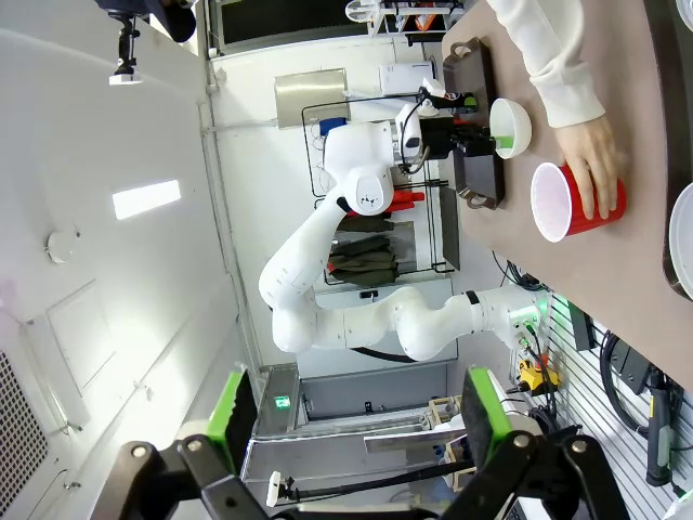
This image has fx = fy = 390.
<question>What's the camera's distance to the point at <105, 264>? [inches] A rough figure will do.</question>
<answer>About 76in</answer>
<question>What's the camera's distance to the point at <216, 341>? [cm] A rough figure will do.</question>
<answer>About 339cm</answer>
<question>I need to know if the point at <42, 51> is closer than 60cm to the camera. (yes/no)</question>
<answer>No</answer>
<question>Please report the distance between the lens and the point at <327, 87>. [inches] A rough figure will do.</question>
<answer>About 131in</answer>
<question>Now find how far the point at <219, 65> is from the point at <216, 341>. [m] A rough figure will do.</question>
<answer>About 2.66m</answer>
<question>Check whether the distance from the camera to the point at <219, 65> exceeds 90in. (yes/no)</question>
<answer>Yes</answer>
